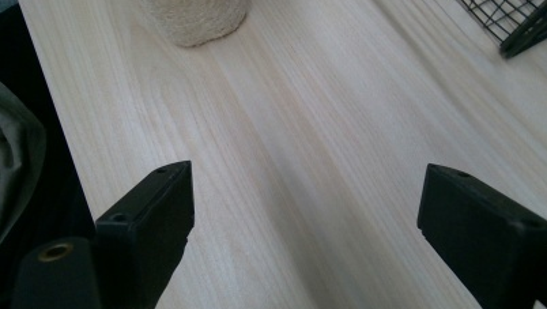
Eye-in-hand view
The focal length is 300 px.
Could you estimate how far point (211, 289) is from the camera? I'd say 6.1 inches.
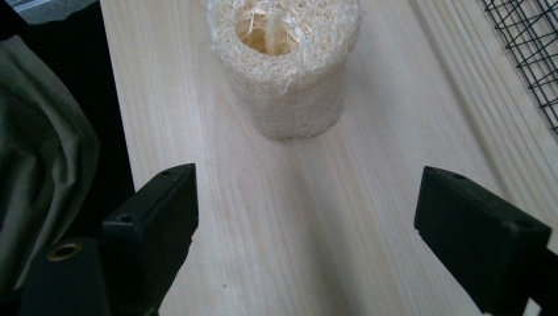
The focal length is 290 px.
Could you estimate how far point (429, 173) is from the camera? I'd say 3.6 inches.
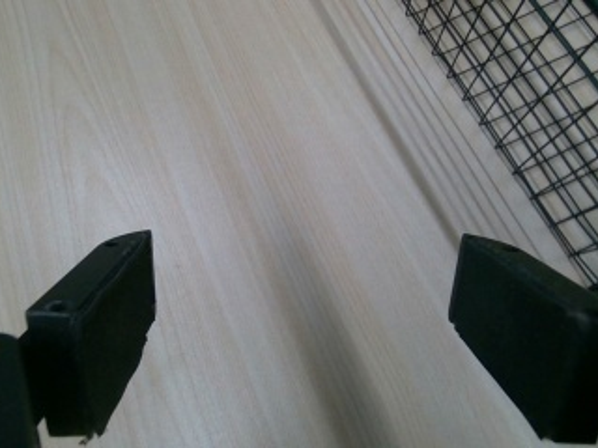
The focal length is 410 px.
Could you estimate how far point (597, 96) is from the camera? I'd say 7.4 inches.
